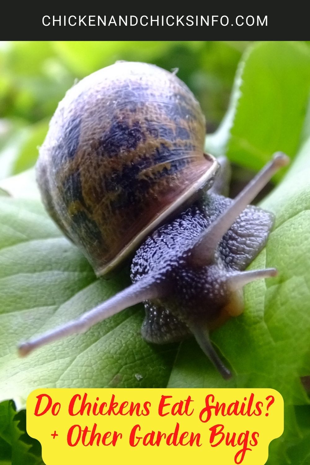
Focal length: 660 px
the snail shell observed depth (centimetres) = 9
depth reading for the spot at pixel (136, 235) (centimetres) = 9
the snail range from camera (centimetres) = 9
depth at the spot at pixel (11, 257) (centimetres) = 10
